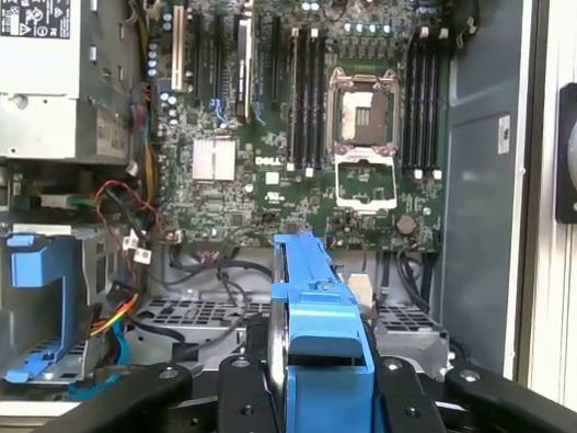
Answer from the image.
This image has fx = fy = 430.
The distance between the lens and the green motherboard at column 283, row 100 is 45 cm.
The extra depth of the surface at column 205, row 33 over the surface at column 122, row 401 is 35 cm.
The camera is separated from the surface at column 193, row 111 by 45 cm.
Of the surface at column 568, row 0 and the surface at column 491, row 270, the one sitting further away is the surface at column 568, row 0.
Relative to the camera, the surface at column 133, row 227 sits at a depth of 39 cm.
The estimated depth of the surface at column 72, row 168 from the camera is 40 cm.
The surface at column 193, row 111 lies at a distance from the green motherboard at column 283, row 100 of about 10 cm.
